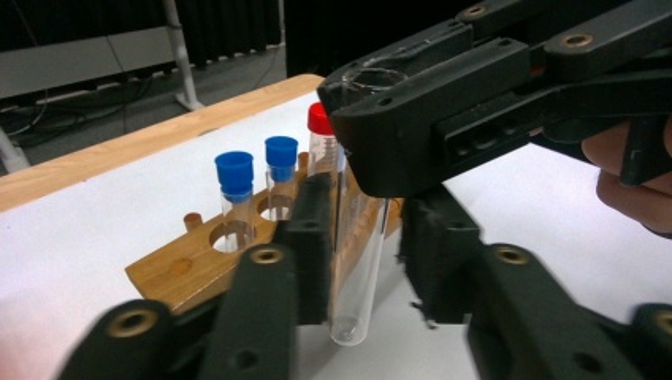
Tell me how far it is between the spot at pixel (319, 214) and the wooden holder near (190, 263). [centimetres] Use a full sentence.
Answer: Taking depth into account, the spot at pixel (319, 214) and the wooden holder near (190, 263) are 9.7 centimetres apart.
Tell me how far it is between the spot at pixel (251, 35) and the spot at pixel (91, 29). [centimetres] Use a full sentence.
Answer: Taking depth into account, the spot at pixel (251, 35) and the spot at pixel (91, 29) are 97.5 centimetres apart.
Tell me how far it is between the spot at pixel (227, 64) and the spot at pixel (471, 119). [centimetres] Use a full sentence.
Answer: Taking depth into account, the spot at pixel (227, 64) and the spot at pixel (471, 119) are 244.4 centimetres apart.
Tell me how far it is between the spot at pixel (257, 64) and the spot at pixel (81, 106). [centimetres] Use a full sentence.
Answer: Taking depth into account, the spot at pixel (257, 64) and the spot at pixel (81, 106) are 103.6 centimetres apart.
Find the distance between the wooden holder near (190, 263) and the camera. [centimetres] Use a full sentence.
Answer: The z-distance from the camera to the wooden holder near (190, 263) is 15.6 centimetres.
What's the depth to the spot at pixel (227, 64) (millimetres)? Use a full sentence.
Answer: Relative to the camera, the spot at pixel (227, 64) sits at a depth of 2252 millimetres.
